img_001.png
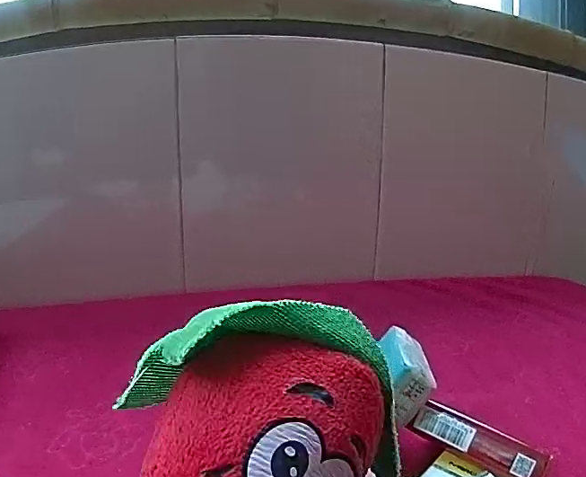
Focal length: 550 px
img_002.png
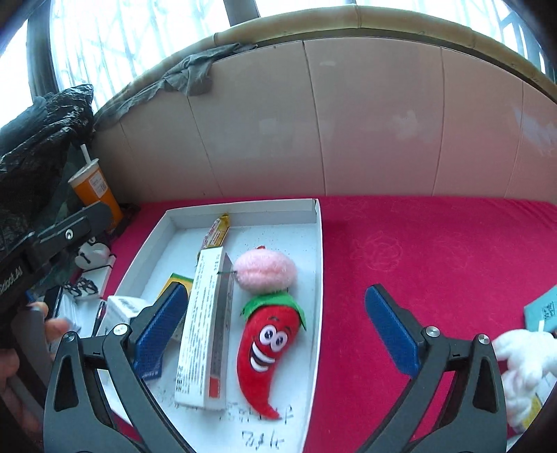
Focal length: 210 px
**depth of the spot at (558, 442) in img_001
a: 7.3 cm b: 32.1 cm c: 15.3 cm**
b

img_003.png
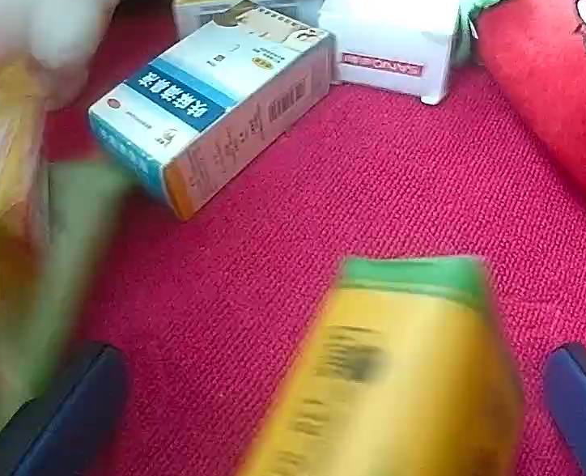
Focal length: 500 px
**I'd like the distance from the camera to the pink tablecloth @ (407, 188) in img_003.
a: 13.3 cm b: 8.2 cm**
a

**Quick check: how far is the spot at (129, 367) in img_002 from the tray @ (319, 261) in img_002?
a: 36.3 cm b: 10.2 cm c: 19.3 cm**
c

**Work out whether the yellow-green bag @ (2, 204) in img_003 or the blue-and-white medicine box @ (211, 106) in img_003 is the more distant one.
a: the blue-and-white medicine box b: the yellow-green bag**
a

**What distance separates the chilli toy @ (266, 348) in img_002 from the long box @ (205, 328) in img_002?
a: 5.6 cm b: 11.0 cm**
a

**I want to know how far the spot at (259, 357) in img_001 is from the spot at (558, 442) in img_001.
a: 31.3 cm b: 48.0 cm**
a

